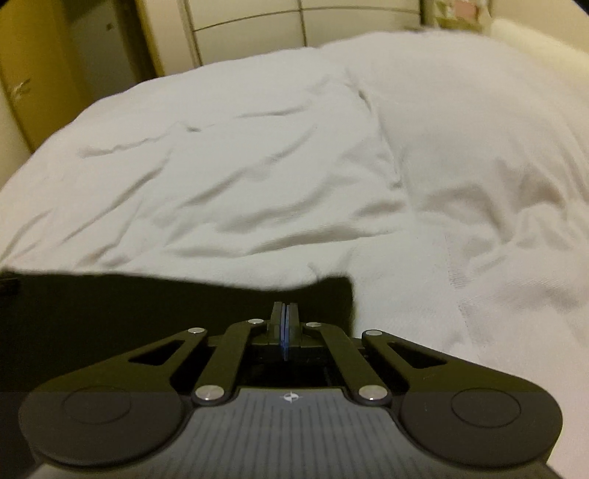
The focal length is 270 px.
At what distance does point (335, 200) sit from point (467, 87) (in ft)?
0.937

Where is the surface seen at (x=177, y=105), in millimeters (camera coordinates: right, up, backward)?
(-283, 358, -569)

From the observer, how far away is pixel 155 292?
17.0 cm

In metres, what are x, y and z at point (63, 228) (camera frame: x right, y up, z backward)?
(-0.360, 0.033, -0.319)

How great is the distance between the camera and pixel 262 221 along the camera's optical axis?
0.887 ft

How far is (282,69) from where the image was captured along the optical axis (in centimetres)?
63.3

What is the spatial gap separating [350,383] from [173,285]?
0.146m

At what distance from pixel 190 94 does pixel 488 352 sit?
785mm

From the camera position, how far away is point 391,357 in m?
0.074

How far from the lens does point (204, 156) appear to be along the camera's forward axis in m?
0.375

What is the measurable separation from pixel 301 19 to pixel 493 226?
6.462 feet

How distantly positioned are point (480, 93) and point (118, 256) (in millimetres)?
519

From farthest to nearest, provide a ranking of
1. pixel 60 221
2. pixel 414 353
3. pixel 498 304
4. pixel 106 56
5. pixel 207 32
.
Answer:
pixel 106 56 > pixel 207 32 > pixel 60 221 > pixel 498 304 > pixel 414 353

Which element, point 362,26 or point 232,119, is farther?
point 362,26

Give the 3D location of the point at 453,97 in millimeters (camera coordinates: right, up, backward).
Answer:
(227, 212, -290)

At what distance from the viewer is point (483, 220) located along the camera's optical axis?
0.209 metres

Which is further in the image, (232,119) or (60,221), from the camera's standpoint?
(232,119)

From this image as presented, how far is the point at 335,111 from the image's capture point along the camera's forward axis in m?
0.397

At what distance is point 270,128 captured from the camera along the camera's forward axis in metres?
0.393

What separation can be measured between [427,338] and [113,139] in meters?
0.671

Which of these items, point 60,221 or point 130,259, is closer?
point 130,259

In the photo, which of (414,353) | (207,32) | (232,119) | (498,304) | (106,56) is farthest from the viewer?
(106,56)

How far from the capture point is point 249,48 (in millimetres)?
1546
